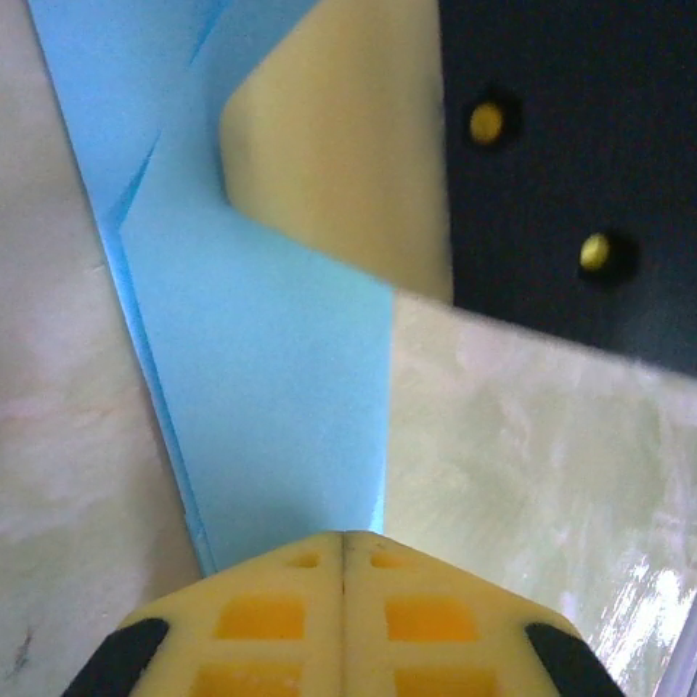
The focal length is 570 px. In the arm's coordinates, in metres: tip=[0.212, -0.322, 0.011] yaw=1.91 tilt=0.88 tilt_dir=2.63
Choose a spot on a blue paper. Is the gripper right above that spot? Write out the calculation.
Blue paper: pixel (265, 337)
Going straight down, the gripper lands at: (329, 521)
Error right in the image ~ -0.014 m
Error up in the image ~ 0.032 m
Image right, in the arm's axes = (cos(yaw), sin(yaw)) = (cos(1.91), sin(1.91)) = (-0.333, 0.943)
Image up, in the arm's axes = (-sin(yaw), cos(yaw)) = (-0.943, -0.333)
Move = error right * image right + error up * image up = -0.014 * (-0.333, 0.943) + 0.032 * (-0.943, -0.333) = (-0.026, -0.024) m
Goal = tip + move = (0.212, -0.322) + (-0.026, -0.024) = (0.186, -0.346) m
Distance to move = sqrt((-0.026)**2 + (-0.024)**2) = 0.035 m
Lined up (within 0.02 m)? 0.035 >= 0.02, so no
